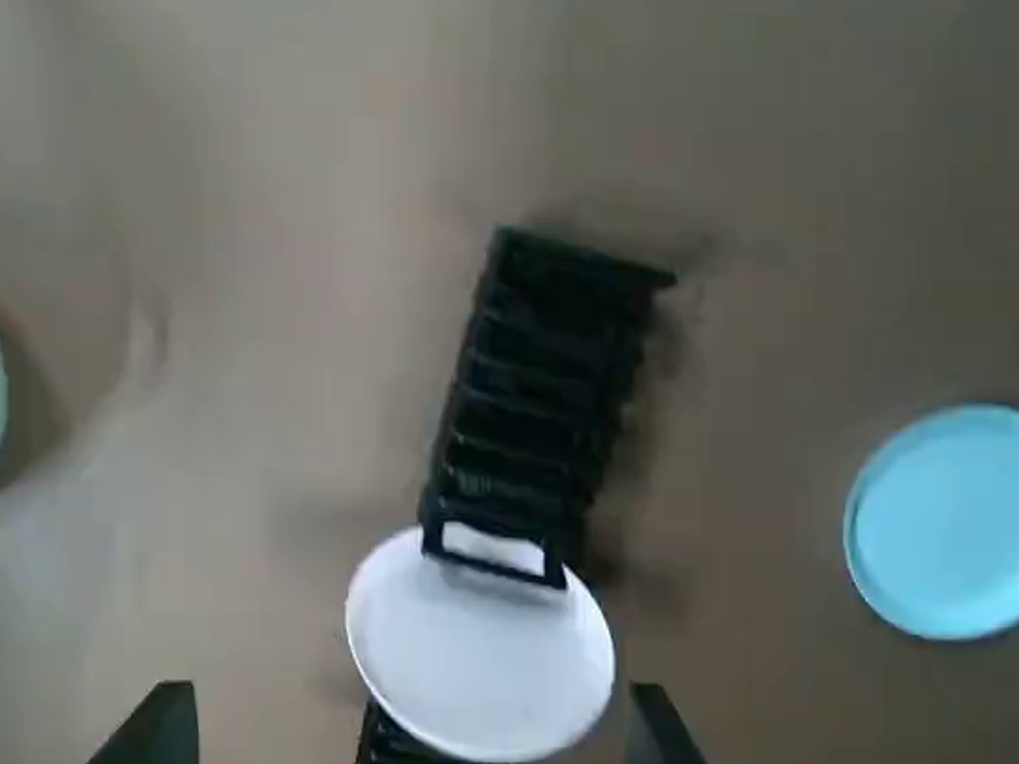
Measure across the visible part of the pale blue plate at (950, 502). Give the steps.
Actual size ~ 18.7 cm
Opposite edges: (948, 409), (948, 639)
Apparent size = 639 - 409 = 230 px
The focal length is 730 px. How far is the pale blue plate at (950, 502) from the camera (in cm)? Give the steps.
Depth = focal length * actual size / apparent size = 730 * 18.7 / 230 = 59.4 cm
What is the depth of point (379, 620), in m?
0.487
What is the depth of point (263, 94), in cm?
50.6
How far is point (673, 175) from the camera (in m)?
0.518
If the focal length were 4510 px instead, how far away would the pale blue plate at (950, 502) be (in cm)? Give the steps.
Depth = focal length * actual size / apparent size = 4510 * 18.7 / 230 = 366.7 cm
